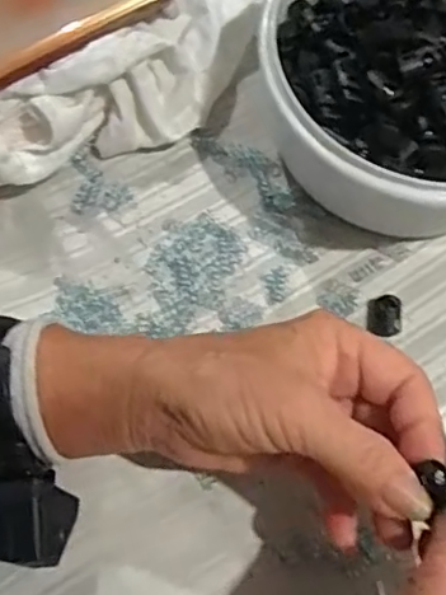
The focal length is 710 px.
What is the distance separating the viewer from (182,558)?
31.9cm

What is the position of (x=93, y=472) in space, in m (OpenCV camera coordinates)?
(-0.058, 0.078, 0.327)

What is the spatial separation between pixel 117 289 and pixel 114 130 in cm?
8.3

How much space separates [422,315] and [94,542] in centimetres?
19.0

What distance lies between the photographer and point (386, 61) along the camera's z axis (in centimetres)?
32.4

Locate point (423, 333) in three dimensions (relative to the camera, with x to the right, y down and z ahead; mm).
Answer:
(102, 18, 358)

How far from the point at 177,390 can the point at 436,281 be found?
0.549ft

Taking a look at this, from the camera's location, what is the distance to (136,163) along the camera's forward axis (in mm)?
384

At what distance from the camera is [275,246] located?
0.370 m

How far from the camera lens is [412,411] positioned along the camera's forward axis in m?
0.271

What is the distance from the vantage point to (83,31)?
365 mm

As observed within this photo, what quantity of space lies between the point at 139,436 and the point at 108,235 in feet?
0.408

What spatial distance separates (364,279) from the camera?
366 mm

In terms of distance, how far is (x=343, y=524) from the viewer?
0.908 feet

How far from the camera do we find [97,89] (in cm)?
36.7

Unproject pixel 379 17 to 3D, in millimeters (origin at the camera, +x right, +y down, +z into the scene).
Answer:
(76, -137, 335)

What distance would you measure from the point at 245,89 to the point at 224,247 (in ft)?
0.321

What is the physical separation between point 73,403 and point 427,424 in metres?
0.136
